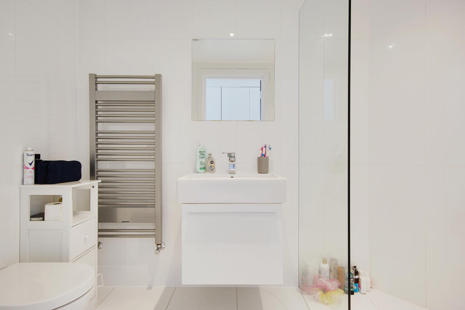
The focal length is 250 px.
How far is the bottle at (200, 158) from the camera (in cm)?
172.5
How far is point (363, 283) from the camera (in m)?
1.70
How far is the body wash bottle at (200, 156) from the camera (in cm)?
172.5
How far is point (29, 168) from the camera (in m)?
1.29
